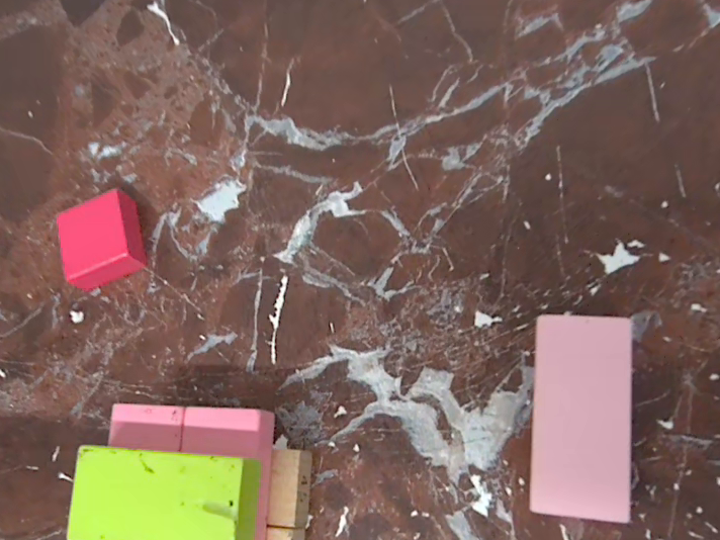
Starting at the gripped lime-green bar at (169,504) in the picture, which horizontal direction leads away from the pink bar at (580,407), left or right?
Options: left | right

left

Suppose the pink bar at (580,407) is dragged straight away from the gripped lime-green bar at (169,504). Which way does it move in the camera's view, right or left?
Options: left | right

right

